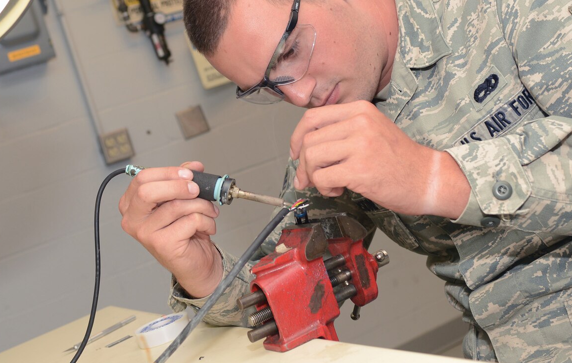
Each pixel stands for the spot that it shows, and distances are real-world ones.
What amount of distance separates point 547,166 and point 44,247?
198 cm

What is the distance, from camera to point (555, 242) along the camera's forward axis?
1.05m

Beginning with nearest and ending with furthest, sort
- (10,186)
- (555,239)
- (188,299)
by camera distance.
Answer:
(555,239) < (188,299) < (10,186)

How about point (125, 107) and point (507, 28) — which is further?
point (125, 107)

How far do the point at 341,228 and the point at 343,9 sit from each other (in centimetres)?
40

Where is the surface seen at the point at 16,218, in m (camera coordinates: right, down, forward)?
(-0.91, 0.12, 2.41)

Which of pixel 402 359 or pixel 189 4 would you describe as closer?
pixel 402 359

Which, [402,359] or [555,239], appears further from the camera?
[555,239]

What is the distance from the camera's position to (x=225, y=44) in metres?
1.22

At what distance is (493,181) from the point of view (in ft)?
2.79

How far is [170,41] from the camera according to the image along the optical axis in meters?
2.68

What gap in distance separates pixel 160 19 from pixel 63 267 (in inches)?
37.7

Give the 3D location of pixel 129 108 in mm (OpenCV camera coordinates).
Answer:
(-574, -271, 2597)

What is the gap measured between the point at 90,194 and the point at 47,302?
0.39 meters

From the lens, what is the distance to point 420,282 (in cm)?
300

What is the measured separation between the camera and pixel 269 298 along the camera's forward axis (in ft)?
3.21

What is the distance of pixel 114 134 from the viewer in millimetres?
2547

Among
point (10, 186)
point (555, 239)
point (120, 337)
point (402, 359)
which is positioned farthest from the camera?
point (10, 186)

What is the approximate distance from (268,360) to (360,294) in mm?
204

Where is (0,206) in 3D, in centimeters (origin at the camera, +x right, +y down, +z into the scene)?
(-96, 8, 239)

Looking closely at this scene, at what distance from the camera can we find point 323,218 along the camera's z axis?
1.11 metres

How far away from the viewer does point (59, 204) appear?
8.13 ft

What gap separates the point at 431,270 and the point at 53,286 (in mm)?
1594
